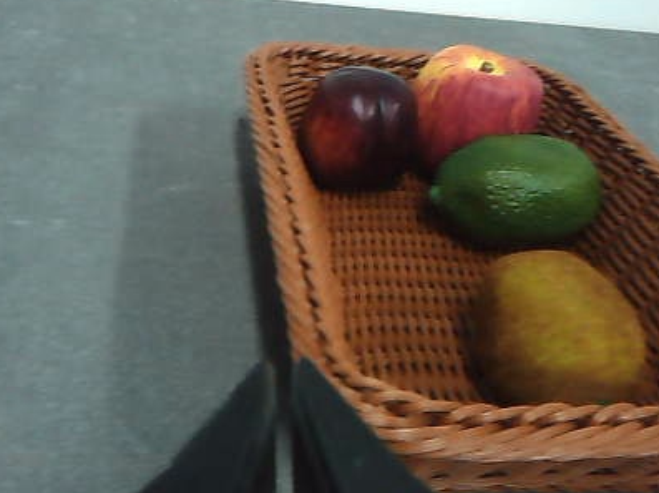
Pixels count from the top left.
If the dark purple plum-like fruit near (356, 128) is dragged toward the golden fruit, which side of the dark purple plum-like fruit near (356, 128) leads, left or right?
[A] right
[B] left
Answer: [A]
Would the golden fruit appear on the right or left if this photo were shown unmirrored?
[A] right
[B] left
Answer: [A]
Which of the gripper's sides, right or left, faces the green avocado-like fruit near (517, 188) from the wrist camera's view?
[A] left
[B] right
Answer: [B]
For an observer opposite the camera and looking at it, does the green avocado-like fruit near (517, 188) appear to the right of the dark purple plum-like fruit near (356, 128)?
[A] yes
[B] no
Answer: [B]
If the true camera distance of the golden fruit were mistakenly recorded as the distance of the yellowish blush, would the recorded value for the yellowish blush be too low or too high?
[A] too low
[B] too high
Answer: [A]
